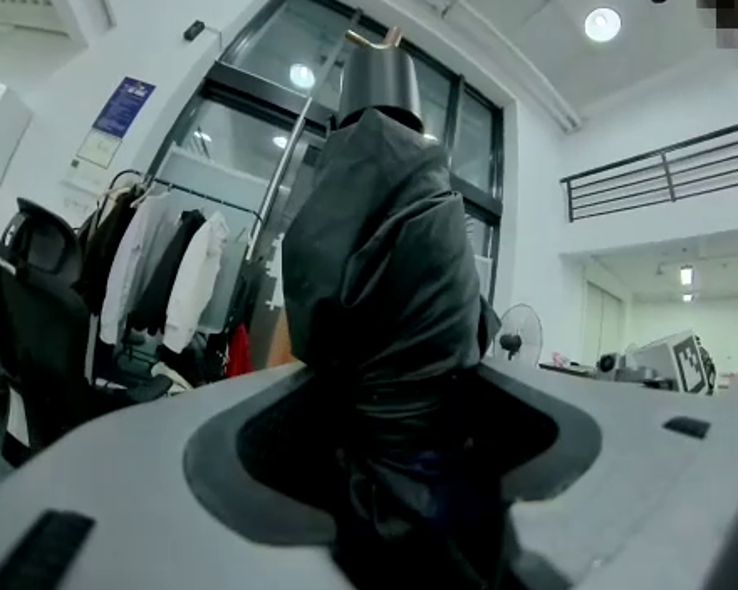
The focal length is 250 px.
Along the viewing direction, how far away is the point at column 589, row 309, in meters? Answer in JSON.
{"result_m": 4.009}
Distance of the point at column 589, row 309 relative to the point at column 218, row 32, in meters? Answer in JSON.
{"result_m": 6.599}
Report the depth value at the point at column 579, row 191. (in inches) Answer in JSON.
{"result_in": 112.8}
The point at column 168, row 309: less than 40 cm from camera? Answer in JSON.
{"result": false}
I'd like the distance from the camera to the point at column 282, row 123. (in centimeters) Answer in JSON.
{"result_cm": 174.6}
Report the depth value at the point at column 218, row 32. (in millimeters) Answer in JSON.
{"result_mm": 1110}
